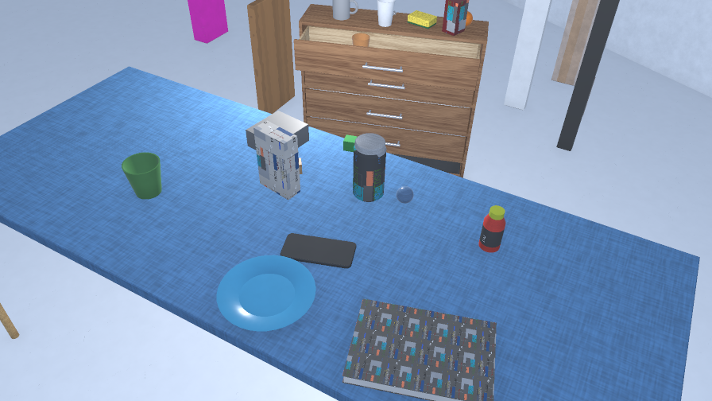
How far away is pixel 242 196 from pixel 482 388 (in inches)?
27.07

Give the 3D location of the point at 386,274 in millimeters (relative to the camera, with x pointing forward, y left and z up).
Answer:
(1147, -62, -148)

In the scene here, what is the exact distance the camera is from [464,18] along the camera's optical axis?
2.34 m

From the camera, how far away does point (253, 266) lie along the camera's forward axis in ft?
3.74

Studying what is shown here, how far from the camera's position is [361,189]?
128.8 cm

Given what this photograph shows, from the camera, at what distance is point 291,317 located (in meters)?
1.05

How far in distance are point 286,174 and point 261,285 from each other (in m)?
0.27

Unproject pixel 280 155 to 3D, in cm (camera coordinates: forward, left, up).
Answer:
(123.9, 16.3, 9.8)

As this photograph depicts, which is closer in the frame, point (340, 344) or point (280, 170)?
point (340, 344)

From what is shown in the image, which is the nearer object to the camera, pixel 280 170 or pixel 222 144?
pixel 280 170

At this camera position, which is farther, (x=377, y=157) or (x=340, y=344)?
(x=377, y=157)

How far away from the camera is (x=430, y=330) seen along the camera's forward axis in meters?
1.02

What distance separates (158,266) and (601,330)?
0.86 metres

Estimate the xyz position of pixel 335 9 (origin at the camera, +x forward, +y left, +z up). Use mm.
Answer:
(2429, 86, 810)

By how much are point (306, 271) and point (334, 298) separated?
0.08m

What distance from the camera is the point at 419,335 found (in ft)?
3.32

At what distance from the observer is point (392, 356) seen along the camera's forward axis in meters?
0.98

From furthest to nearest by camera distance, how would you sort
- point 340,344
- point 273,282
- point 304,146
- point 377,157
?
point 304,146 → point 377,157 → point 273,282 → point 340,344

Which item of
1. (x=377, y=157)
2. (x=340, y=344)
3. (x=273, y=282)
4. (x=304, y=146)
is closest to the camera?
(x=340, y=344)

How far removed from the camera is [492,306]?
1.09 m

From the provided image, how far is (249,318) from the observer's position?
1.04 m

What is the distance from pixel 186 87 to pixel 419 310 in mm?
1045

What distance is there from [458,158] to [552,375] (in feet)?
5.91
